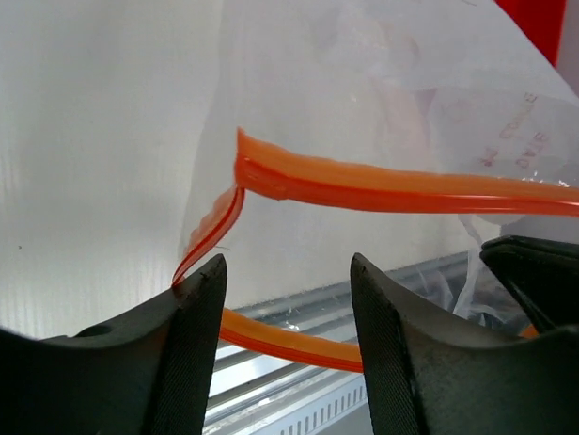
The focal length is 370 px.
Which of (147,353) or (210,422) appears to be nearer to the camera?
(147,353)

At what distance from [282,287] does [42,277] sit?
18.8 centimetres

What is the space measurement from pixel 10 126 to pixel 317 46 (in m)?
0.25

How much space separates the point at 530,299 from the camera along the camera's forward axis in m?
0.16

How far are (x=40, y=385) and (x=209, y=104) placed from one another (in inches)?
9.78

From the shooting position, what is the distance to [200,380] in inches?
4.19

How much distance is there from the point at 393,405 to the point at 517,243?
4.26 inches

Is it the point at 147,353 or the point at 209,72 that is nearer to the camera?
the point at 147,353

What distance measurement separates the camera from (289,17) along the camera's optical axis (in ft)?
1.02

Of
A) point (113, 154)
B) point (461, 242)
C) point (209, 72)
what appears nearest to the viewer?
point (113, 154)

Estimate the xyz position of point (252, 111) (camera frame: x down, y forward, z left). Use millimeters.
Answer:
(-86, 294, 30)

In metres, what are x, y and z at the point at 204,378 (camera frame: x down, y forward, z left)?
(0.049, 0.112, 0.026)

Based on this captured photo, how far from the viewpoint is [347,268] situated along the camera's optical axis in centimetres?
39.8

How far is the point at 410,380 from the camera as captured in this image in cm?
7.7

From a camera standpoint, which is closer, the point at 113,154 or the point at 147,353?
the point at 147,353

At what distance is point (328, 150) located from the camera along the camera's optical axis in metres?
0.35

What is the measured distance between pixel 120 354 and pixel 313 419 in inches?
14.98

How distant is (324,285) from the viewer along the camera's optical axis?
1.231 feet

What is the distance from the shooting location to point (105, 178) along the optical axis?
226 millimetres

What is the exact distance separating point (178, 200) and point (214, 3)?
14.6 centimetres

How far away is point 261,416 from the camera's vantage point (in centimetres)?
33.4

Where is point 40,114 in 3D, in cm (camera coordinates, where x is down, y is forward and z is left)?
(-5.7, 20.0, 13.8)

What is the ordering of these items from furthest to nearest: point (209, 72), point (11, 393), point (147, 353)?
point (209, 72) > point (147, 353) > point (11, 393)
